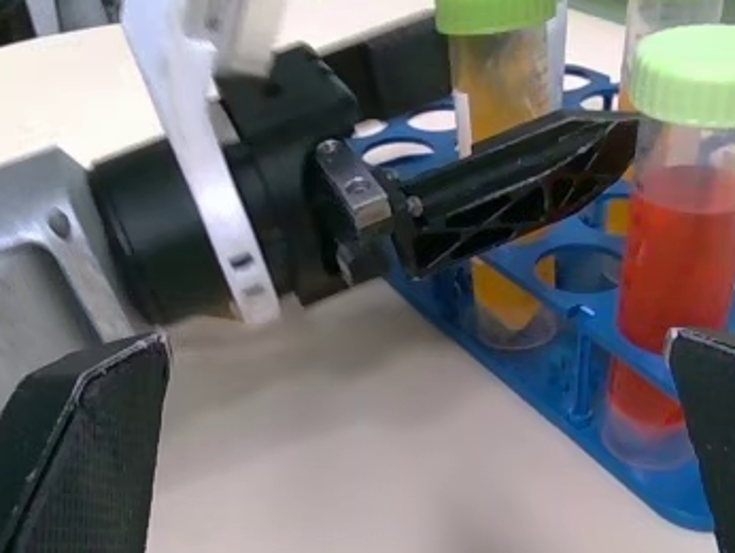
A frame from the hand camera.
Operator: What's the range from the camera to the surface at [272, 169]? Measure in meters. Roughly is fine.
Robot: 0.20 m
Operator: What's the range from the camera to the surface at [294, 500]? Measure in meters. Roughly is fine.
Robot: 0.23 m
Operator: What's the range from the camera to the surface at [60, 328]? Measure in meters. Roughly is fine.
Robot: 0.20 m
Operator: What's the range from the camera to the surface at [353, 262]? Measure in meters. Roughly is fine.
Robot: 0.21 m
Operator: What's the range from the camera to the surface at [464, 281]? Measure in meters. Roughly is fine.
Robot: 0.30 m
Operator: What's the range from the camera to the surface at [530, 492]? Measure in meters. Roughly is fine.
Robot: 0.23 m
